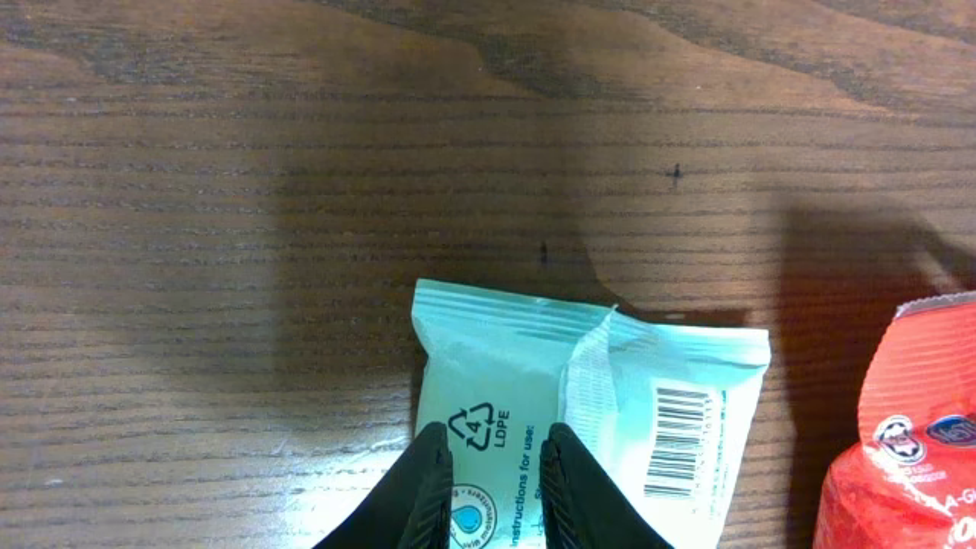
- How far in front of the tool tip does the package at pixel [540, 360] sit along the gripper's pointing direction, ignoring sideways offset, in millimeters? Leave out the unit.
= 16
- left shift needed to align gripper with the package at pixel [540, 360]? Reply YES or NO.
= NO
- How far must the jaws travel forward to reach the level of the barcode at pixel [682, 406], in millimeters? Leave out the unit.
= 16
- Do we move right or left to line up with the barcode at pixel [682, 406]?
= right
